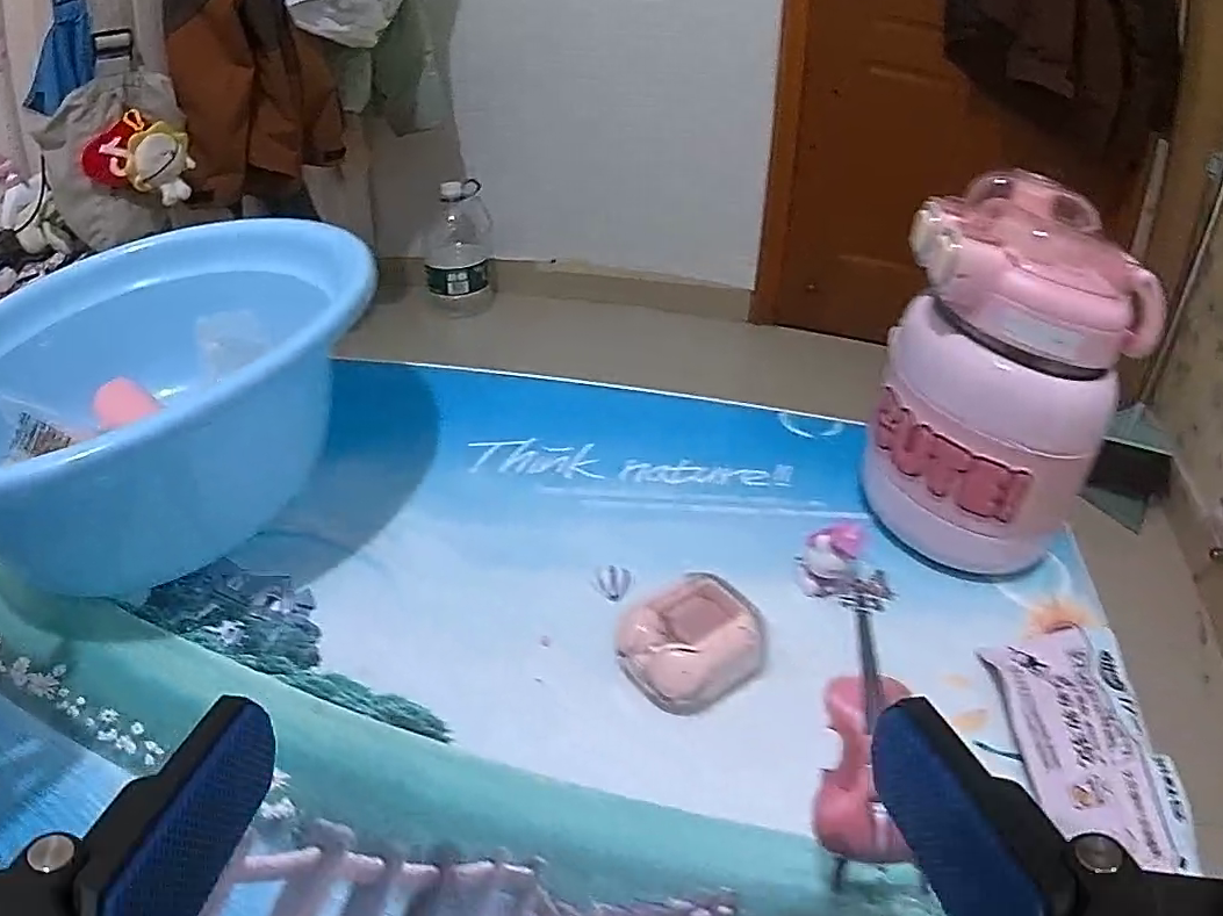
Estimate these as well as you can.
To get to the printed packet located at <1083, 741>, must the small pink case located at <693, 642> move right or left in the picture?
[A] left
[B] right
B
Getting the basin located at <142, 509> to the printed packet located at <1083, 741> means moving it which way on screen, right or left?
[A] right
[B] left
A
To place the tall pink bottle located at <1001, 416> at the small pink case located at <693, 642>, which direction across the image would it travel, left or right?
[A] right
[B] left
B
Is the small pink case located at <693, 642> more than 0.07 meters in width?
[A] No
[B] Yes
A
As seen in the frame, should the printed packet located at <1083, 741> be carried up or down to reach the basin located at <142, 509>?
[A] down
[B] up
B
